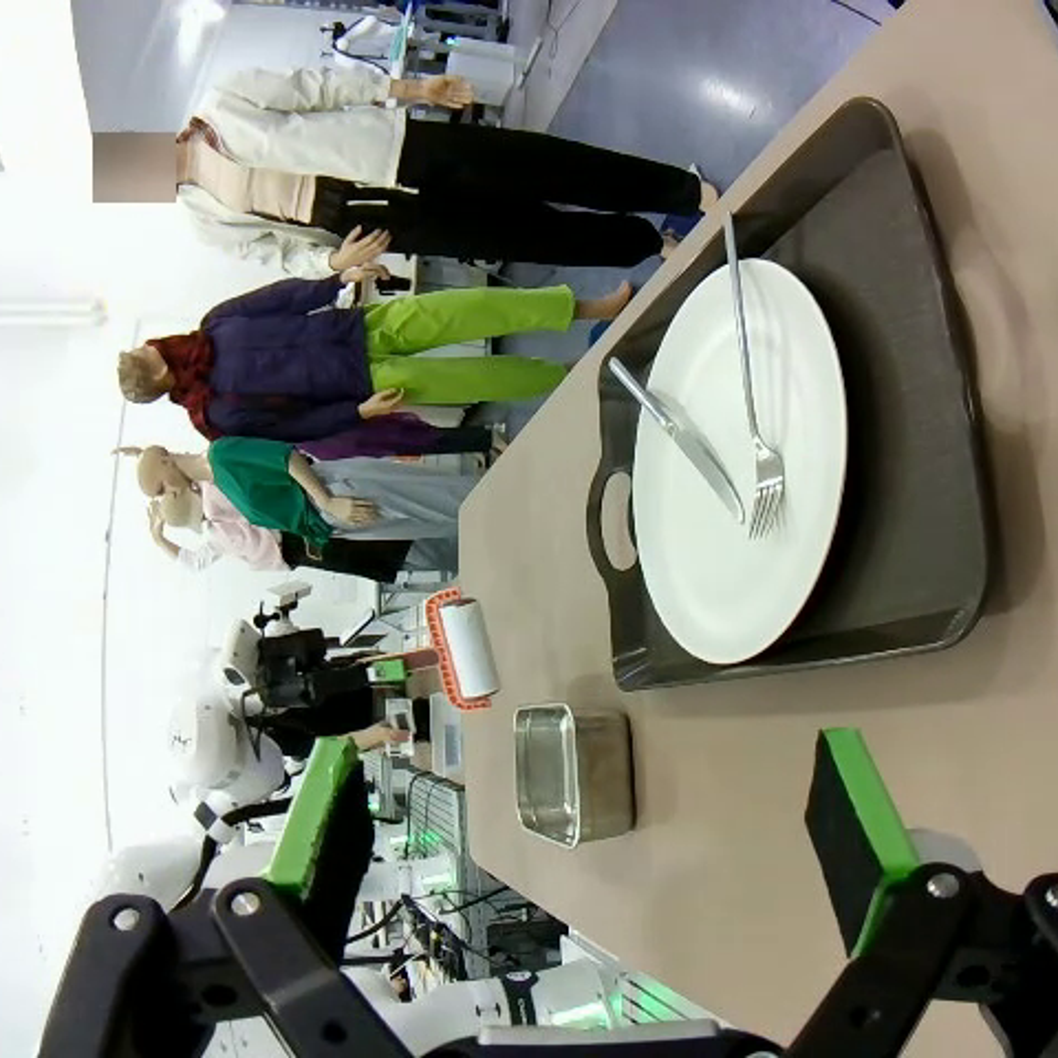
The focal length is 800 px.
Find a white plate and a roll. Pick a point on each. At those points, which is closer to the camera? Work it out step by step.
White plate: at (726, 589), depth ≈ 51.7 cm
Roll: at (461, 618), depth ≈ 82.2 cm
Depths: 51.7 < 82.2
Closer to the camera: white plate
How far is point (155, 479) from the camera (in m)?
2.197
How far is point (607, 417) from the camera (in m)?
0.711
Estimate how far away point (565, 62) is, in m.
3.346
